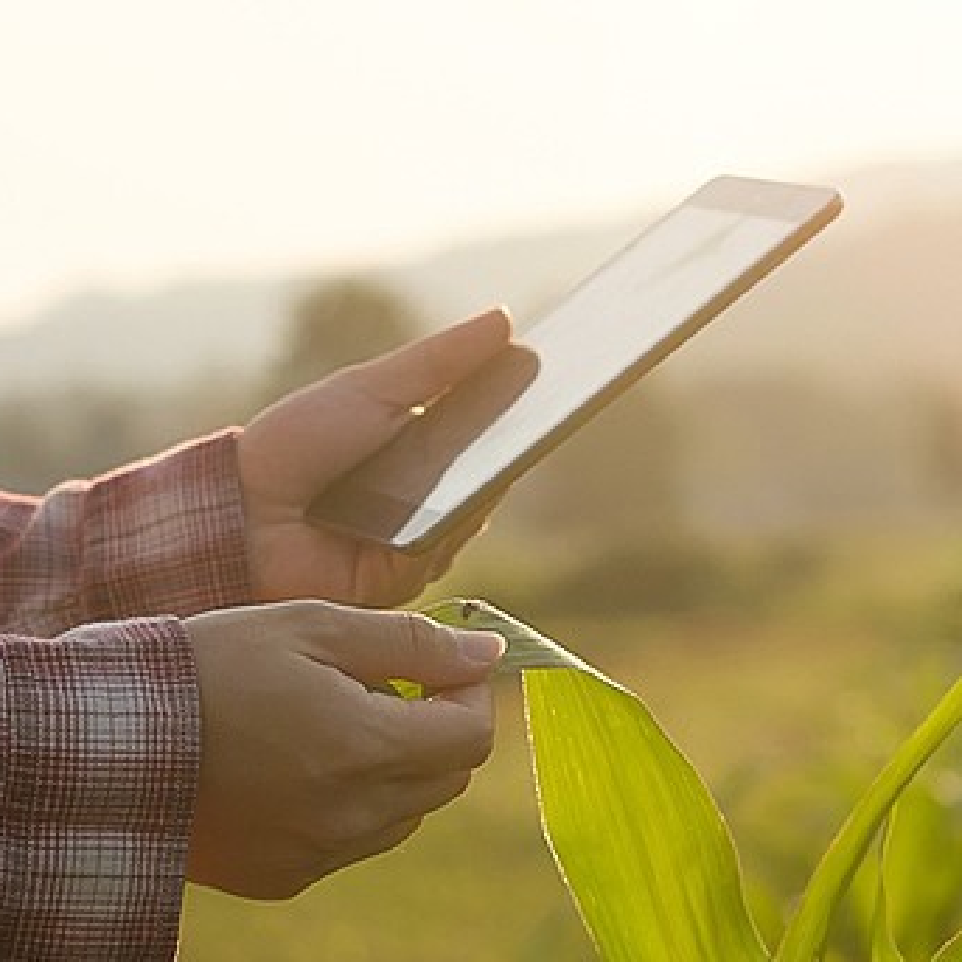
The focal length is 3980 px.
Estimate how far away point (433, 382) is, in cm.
127.4
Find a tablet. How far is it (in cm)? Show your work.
Position in the image: (573, 363)
Opposite edges: (343, 531), (831, 189)
Apparent size = √((831 - 343)² + (531 - 189)²) = 596 px
Real size ≈ 18.5 cm
Depth = focal length × real size / apparent size = 3980 × 18.5 / 596 = 123.5 cm
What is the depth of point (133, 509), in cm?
127.0
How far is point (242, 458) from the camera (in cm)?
126.5
